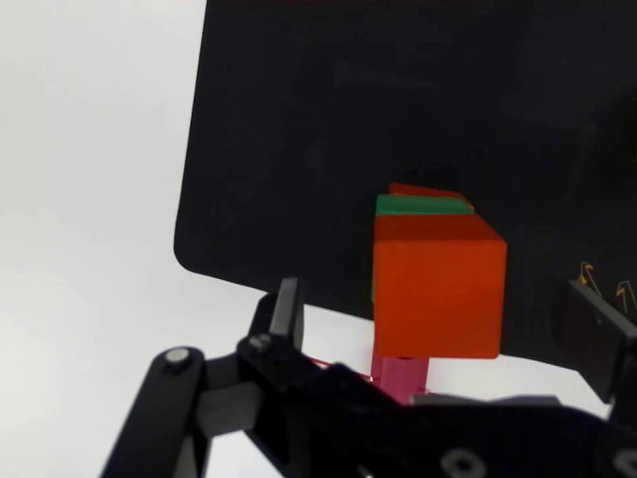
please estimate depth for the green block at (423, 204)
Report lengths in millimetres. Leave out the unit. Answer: 239
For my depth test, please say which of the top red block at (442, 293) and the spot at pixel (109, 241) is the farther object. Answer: spot at pixel (109, 241)
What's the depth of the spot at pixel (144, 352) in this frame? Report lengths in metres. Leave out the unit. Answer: 0.383
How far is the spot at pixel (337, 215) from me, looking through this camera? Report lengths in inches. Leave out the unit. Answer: 12.9
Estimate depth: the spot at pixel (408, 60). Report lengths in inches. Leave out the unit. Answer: 11.6
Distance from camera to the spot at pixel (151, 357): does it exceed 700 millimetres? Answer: Nope
